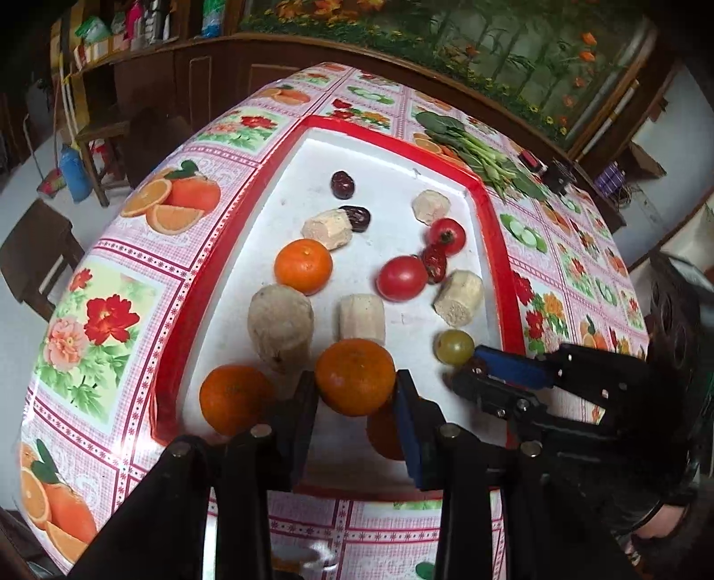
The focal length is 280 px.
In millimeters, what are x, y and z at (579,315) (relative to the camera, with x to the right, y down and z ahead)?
(283, 10, 258)

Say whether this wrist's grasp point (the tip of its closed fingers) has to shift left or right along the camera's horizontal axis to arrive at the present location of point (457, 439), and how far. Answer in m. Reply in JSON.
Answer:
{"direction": "right", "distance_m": 0.032}

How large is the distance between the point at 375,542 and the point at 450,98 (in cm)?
135.8

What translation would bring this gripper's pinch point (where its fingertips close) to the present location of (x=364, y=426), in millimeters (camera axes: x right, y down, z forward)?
(6, 30, 9)

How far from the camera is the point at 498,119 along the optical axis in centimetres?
91.3

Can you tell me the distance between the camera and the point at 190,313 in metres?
0.12

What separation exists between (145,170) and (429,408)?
855 millimetres

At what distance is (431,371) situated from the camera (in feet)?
0.55

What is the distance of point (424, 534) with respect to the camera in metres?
0.12

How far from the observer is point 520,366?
0.14 metres

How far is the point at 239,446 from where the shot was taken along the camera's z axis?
69 millimetres

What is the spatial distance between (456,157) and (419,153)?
0.13 m

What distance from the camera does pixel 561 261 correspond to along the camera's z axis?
29.7cm

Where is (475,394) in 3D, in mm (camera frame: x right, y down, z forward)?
(69, 49, 139)

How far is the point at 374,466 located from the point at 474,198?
0.895ft

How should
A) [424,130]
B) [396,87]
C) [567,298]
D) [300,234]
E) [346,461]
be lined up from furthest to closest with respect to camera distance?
[396,87] → [424,130] → [567,298] → [300,234] → [346,461]

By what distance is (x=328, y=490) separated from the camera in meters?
0.10

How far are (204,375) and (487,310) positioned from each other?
0.21m

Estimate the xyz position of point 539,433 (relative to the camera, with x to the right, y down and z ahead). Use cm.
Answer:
(8.7, 5.9, 9.7)

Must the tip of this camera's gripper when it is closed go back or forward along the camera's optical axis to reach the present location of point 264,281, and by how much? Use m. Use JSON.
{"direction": "forward", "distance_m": 0.032}

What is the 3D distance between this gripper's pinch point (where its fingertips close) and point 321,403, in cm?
2.5

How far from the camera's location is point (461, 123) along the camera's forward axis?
36.3 centimetres

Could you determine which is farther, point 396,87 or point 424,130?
point 396,87

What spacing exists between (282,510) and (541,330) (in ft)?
0.85

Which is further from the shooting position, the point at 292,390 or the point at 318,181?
the point at 318,181

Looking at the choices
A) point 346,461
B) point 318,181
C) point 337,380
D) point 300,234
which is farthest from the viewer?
point 318,181

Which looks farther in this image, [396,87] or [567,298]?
[396,87]
